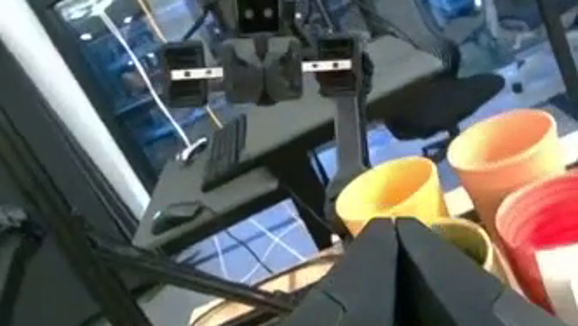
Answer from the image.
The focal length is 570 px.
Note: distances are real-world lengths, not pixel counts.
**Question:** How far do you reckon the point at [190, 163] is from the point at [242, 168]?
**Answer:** About 1.1 feet apart.

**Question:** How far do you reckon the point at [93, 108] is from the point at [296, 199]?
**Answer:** About 9.6 feet apart.

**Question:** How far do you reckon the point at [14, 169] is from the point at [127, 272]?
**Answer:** About 0.7 feet apart.

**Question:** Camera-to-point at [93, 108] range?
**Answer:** 12.5 feet or so.

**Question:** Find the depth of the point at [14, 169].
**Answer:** Maybe 2.4 feet.

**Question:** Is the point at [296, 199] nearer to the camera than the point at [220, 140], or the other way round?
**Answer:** The point at [296, 199], by the look of it.

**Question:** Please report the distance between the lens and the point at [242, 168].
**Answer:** I'd say 4.4 feet.

